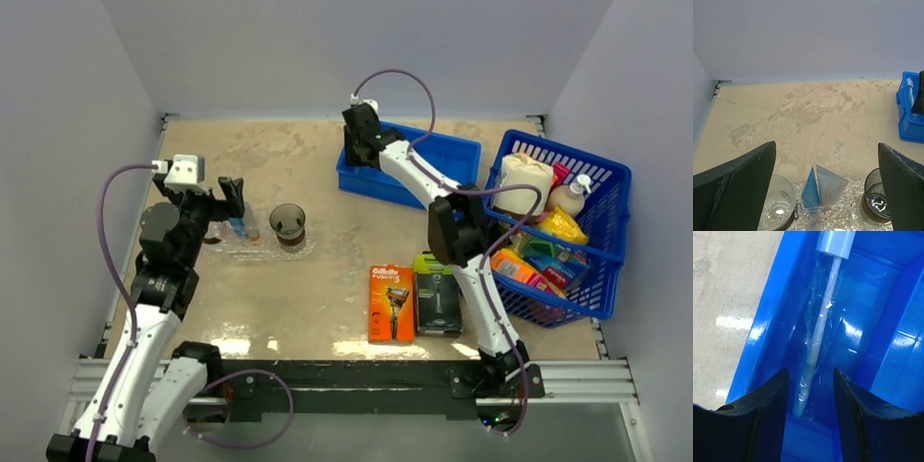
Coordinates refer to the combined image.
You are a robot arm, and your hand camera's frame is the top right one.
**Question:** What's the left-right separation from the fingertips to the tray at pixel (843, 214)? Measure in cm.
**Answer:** Right 2.2 cm.

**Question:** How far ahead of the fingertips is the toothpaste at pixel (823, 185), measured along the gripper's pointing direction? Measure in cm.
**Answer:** Approximately 2.9 cm.

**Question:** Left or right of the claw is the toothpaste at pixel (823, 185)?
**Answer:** Left.

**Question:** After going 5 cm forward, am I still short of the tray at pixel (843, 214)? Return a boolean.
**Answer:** False

